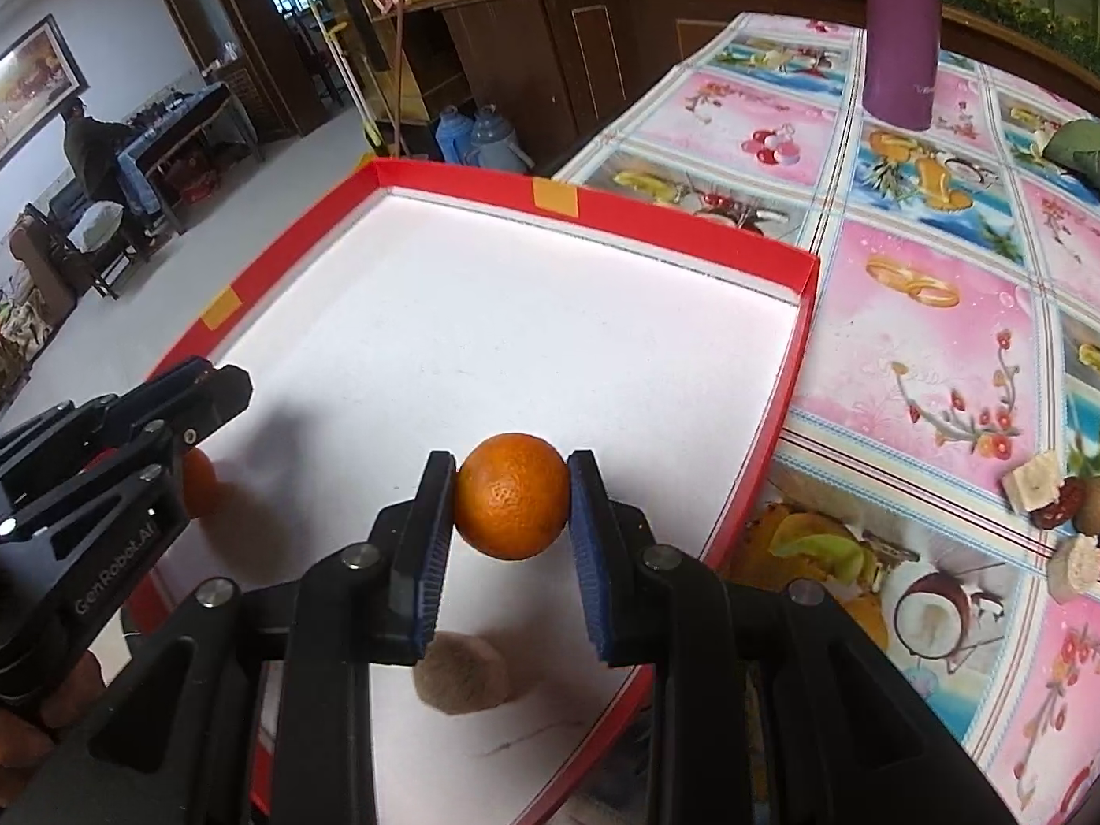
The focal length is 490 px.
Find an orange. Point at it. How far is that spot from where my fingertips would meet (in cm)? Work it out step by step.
Where the fingertips would meet: at (511, 479), depth ≈ 12.9 cm
Orange: at (511, 506), depth ≈ 10.6 cm
Ahead = object depth - fingertip depth = 10.6 - 12.9 = -2.3 cm
Right of the fingertips ≈ 0.0 cm
Down from the fingertips ≈ 0.0 cm
Straight-line distance = √(ahead² + right² + down²) = √((-2.3)² + 0.0² + 0.0²) = 2.3 cm
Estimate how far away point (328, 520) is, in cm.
16.5
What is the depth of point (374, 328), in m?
0.222
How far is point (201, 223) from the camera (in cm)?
270.4
